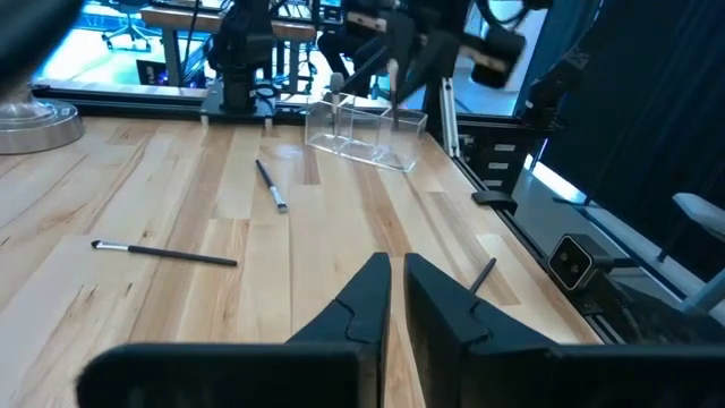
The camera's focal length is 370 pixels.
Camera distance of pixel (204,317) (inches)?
11.8 inches

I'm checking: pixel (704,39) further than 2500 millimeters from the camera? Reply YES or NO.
NO

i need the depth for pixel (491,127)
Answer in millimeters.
747 millimeters

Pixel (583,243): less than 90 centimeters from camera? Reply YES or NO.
YES

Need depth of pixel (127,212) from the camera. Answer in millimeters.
407 millimeters

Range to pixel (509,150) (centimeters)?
77.5 centimeters

